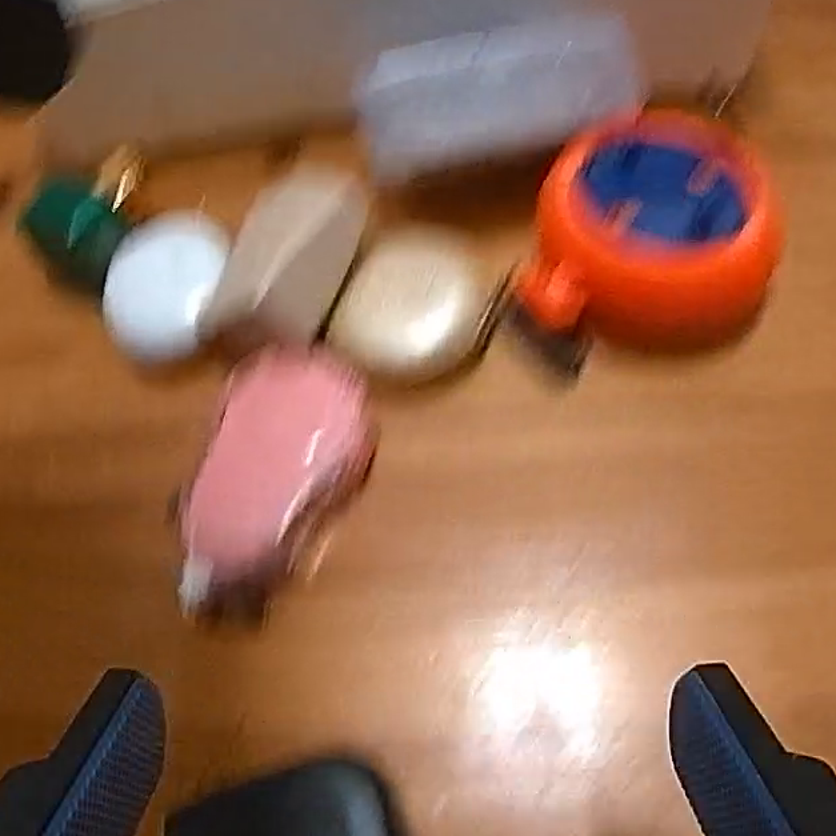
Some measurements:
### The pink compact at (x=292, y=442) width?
3.9 cm

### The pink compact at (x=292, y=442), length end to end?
7.8 cm

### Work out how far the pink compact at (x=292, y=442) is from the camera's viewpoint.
22.6 cm

